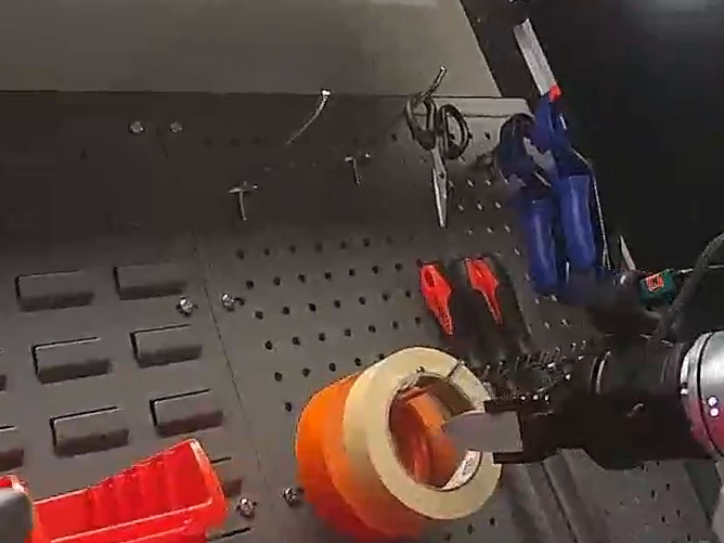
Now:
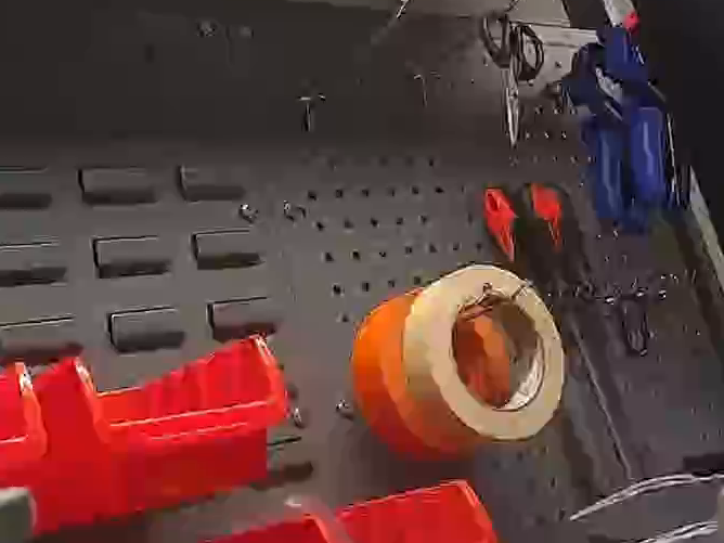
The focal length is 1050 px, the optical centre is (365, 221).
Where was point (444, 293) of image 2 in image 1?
[381, 376]
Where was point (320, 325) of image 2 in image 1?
[262, 414]
